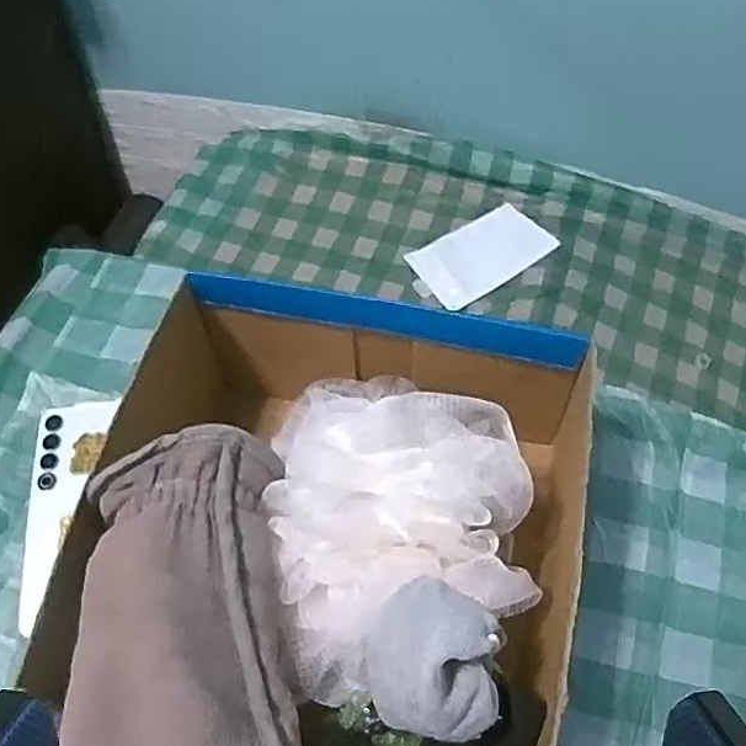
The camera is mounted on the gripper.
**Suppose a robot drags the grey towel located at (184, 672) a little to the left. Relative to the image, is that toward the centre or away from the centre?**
away from the centre

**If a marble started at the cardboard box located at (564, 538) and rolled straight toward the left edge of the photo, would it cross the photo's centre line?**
yes

